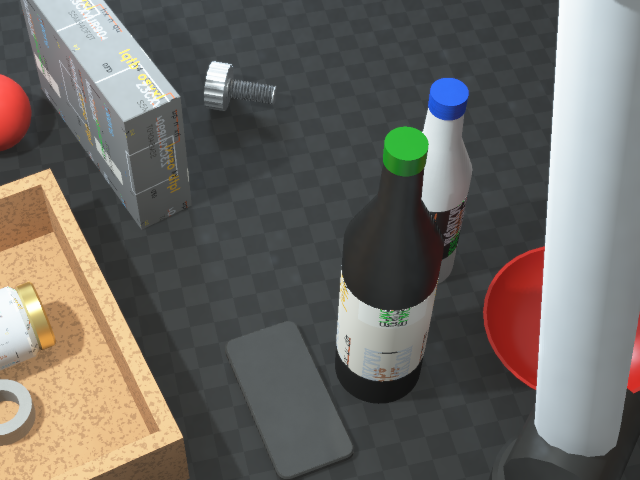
**Question:** What distance separates the jar near <22, 325> from the camera?
**Answer:** 983 mm

**Question:** I'd like the distance from the camera to pixel <436, 146>.
**Answer:** 949 mm

**Question:** Camera-to-phone near <289, 401> range?
**Answer:** 1006 mm

**Question:** For this image, determine the depth of pixel <132, 435>.
**Answer:** 989 mm

**Question:** camera distance: the box near <113, 103> less than the bolt near <230, 88>? Return a boolean.
**Answer:** True

